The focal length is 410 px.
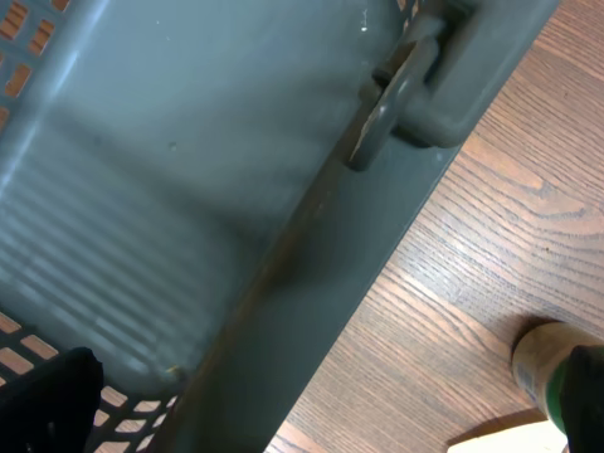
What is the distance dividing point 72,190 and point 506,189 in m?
0.345

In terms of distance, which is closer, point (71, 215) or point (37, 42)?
point (37, 42)

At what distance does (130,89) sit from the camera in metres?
0.321

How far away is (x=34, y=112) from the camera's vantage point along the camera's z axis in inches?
12.73

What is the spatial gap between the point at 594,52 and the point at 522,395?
0.909 ft

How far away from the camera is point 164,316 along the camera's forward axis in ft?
1.079

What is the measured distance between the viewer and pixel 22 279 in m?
0.338

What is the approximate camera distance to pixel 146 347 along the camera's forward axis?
33.2 cm

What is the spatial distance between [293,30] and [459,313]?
0.255m

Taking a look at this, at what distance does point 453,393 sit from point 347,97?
0.824ft

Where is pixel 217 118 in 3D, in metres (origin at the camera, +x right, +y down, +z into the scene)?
(-0.064, -0.082, 0.315)

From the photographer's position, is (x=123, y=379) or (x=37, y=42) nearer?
(x=37, y=42)

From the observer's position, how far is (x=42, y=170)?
33.2 centimetres

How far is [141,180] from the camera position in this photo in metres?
0.324

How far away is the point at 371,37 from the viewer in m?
0.297

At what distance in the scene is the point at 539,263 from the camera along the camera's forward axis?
12.44 inches

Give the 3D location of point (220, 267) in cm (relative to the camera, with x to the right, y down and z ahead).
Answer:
(-6.3, 3.2, 32.2)

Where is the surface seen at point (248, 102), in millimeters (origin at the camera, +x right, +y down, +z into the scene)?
(-40, -94, 311)

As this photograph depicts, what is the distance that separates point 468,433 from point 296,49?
335mm

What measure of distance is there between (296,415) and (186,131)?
0.822 ft

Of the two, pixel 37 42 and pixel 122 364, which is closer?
pixel 37 42
